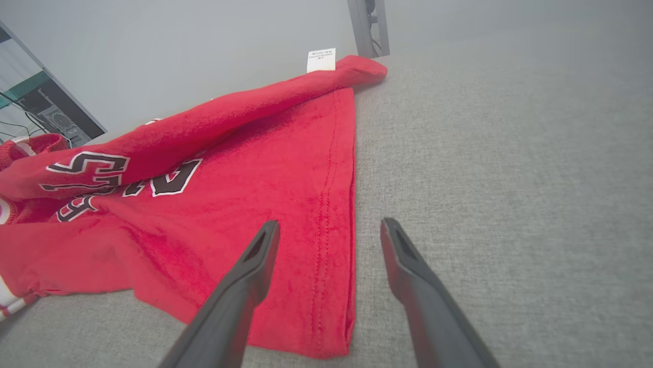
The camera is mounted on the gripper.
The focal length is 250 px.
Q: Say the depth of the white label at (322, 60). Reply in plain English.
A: It's about 21.9cm away.
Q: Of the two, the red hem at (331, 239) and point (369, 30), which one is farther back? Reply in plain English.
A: Farther: point (369, 30)
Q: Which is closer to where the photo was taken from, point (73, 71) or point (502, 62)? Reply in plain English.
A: That's point (502, 62).
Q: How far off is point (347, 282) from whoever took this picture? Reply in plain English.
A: I'd estimate 10.8cm.
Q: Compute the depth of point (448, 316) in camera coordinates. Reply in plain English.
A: I'd estimate 6.2cm.
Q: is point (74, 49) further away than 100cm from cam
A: no
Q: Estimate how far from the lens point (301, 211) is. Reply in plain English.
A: It's about 14.4cm away.
